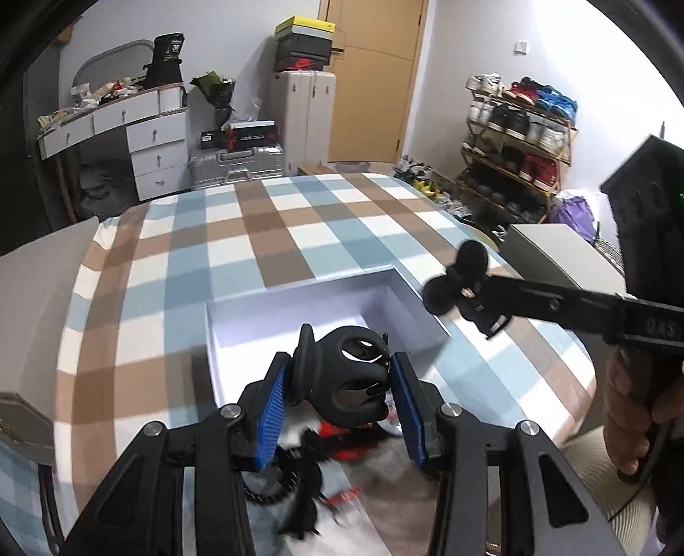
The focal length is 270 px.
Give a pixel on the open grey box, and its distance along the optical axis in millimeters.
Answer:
[323, 318], 270 millimeters

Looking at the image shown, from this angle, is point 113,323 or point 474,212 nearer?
point 113,323

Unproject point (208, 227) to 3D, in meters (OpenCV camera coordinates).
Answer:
(-0.215, -0.083, 0.398)

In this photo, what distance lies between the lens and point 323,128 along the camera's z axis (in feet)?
4.54

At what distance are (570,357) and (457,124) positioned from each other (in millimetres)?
1970

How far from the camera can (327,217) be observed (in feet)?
1.49

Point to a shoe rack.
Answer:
(517, 137)

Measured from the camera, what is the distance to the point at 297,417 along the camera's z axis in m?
0.18

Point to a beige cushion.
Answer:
[592,468]

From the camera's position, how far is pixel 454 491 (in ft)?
0.14

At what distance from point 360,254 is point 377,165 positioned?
202.4cm

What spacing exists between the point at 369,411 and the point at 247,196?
1.604ft

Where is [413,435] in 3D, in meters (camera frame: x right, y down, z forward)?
(0.022, 0.049, 0.072)

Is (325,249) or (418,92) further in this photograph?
(418,92)

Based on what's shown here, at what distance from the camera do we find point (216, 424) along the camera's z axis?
0.216ft

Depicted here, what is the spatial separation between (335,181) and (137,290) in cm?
46.5

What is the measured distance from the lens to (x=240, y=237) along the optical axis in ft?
1.26

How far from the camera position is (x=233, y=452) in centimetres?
5.9

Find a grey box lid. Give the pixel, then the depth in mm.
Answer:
(557, 256), 388 mm

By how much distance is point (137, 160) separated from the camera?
3.420 feet

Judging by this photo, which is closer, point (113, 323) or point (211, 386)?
point (211, 386)
